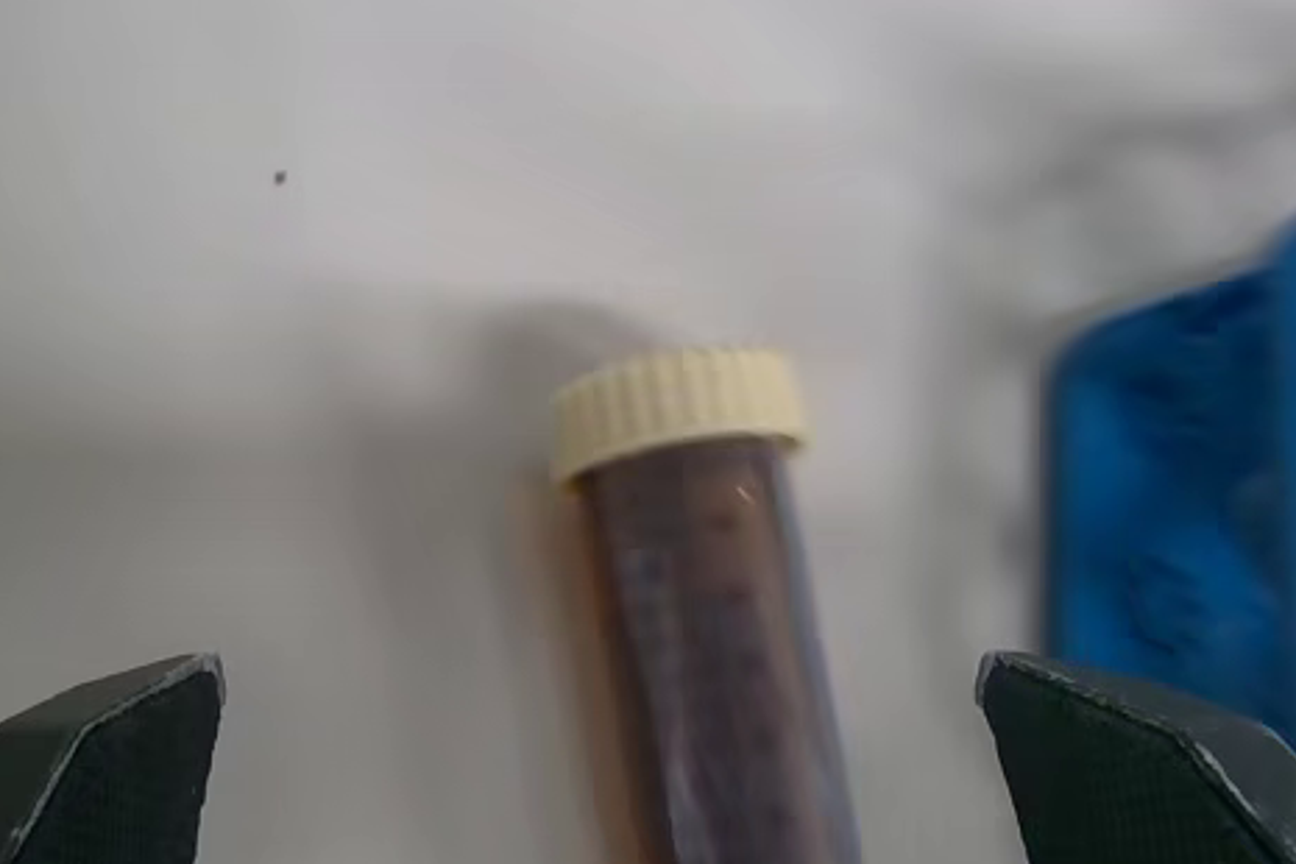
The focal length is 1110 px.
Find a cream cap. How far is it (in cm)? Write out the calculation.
Position in the image: (675, 397)
Opposite edges: (556, 426), (796, 386)
Size in pixels = √((796 - 556)² + (426 - 386)²) = 243 px
Real size ≈ 3.4 cm
Depth = focal length · real size / size in pixels = 1110 · 3.4 / 243 = 15.5 cm
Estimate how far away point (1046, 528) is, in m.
0.191
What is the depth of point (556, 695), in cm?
15.6
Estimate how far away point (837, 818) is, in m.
0.148
